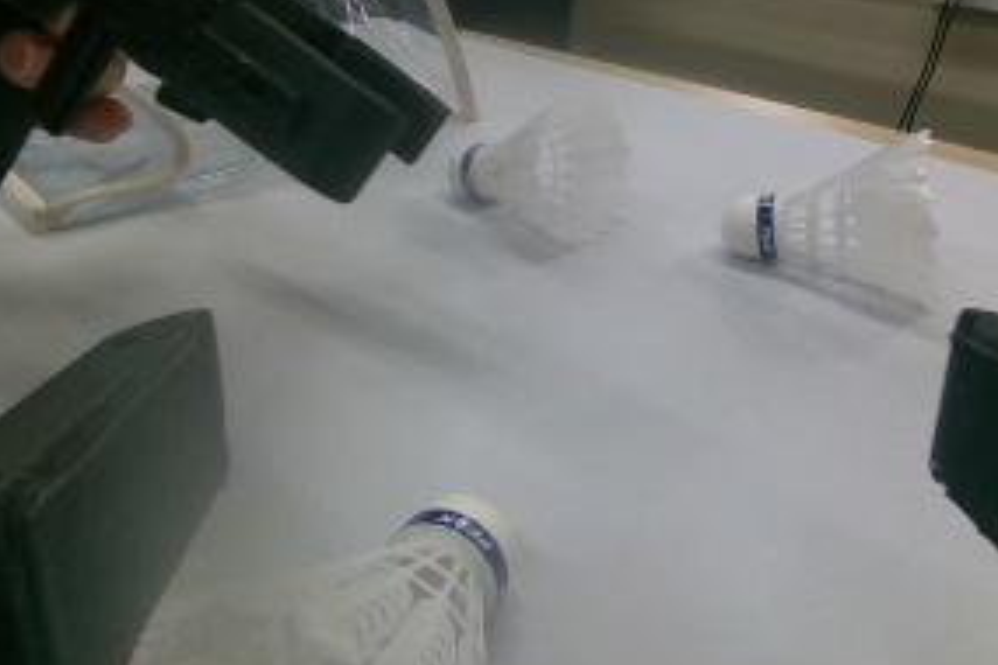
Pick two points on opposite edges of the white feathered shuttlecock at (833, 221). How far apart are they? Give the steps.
Real size ≈ 7.5 cm
Endpoints: (722, 230), (928, 215)
Size in the image = √((928 − 722)² + (230 − 215)²) = 207 px
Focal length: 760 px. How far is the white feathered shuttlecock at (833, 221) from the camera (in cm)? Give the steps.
Depth = focal length × real size ÷ size in the image = 760 × 7.5 ÷ 207 = 27.5 cm
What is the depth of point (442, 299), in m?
0.281
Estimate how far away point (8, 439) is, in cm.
6.4
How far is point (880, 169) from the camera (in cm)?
27.6
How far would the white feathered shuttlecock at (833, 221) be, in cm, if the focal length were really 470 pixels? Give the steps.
Depth = focal length × real size ÷ size in the image = 470 × 7.5 ÷ 207 = 17.0 cm
